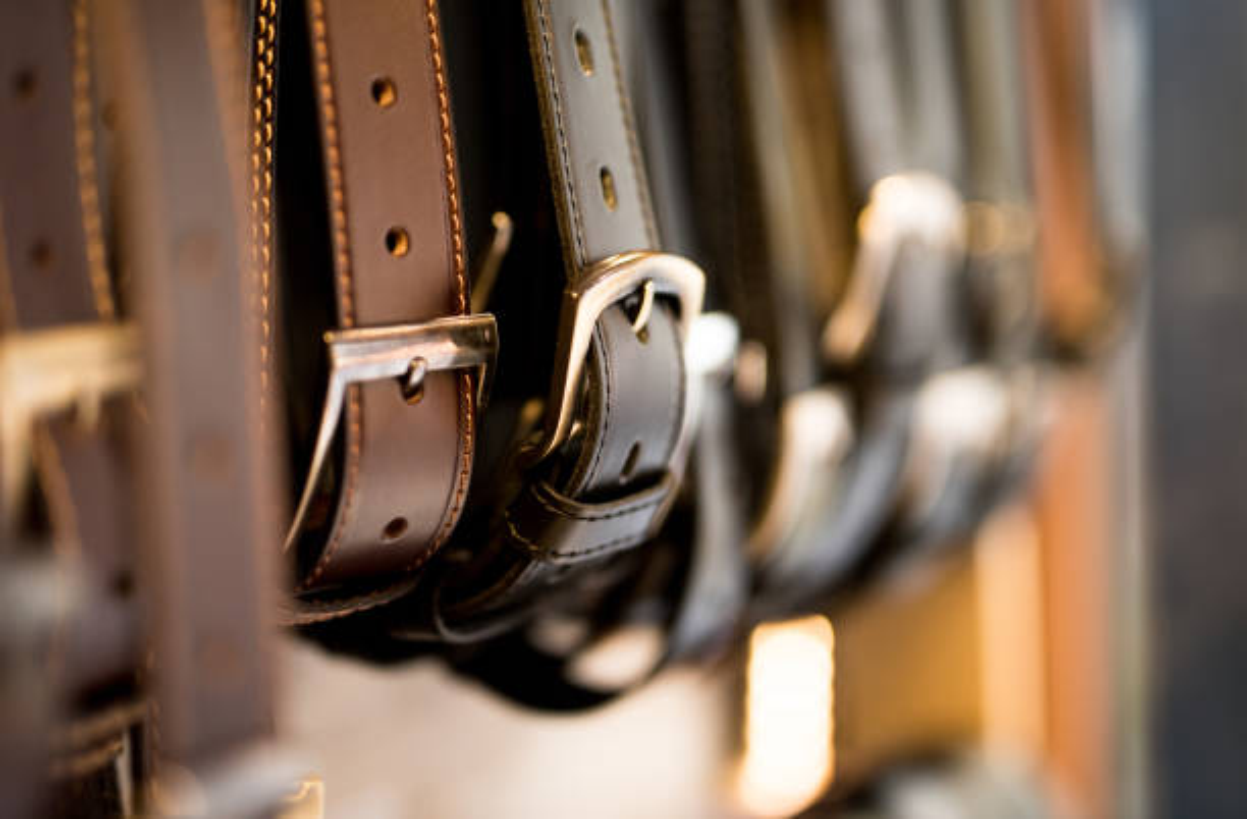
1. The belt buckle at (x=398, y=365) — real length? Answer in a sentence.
That's around 6.0 cm.
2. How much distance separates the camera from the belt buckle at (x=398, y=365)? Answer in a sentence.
I'd estimate 35.8 cm.
